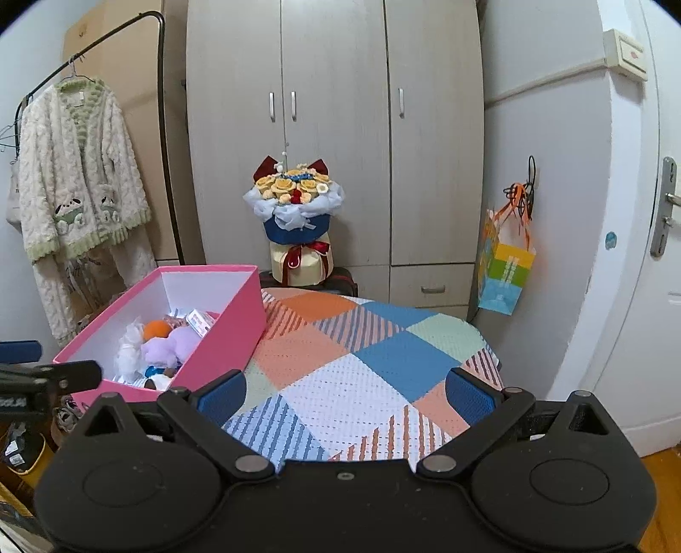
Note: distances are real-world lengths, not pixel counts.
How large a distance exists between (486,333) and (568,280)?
22.46 inches

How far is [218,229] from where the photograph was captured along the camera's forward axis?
107.8cm

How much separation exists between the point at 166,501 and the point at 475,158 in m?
1.197

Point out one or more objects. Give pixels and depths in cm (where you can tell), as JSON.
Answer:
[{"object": "bare tablecloth", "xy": [362, 362], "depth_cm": 44.4}, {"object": "door", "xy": [665, 297]}, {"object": "colourful gift bag", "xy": [505, 268], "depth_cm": 71.4}, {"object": "pink box", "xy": [238, 323], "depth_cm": 41.5}]

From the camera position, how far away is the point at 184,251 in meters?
1.235

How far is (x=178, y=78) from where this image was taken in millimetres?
967

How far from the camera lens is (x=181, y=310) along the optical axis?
0.539 meters

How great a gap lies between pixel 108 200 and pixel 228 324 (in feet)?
3.203

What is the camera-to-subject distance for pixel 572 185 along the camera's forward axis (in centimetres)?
52.6

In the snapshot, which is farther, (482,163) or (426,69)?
(482,163)

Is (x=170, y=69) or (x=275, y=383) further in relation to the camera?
(x=170, y=69)

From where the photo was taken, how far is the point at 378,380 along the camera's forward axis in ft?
1.351

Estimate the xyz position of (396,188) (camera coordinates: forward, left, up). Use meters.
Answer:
(1.036, -0.178, 0.385)

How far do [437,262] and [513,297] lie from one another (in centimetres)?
45.6

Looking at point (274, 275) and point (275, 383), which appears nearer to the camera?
point (275, 383)

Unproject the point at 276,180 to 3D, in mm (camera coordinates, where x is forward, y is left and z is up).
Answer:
(805, 184, 326)

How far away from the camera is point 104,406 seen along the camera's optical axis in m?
0.065

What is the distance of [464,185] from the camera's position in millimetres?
1030
